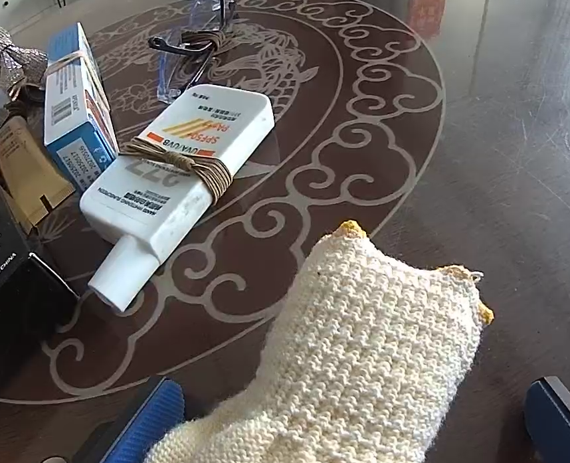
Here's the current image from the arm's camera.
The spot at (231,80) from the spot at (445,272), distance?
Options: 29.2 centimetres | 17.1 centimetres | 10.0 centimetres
17.1 centimetres
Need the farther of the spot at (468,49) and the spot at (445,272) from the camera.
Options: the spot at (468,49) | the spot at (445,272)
the spot at (468,49)
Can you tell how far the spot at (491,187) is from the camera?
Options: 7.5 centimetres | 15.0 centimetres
15.0 centimetres
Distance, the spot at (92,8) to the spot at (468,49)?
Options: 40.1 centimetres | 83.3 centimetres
40.1 centimetres
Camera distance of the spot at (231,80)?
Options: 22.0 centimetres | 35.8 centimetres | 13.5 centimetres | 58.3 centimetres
22.0 centimetres
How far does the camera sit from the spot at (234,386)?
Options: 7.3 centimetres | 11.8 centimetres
11.8 centimetres
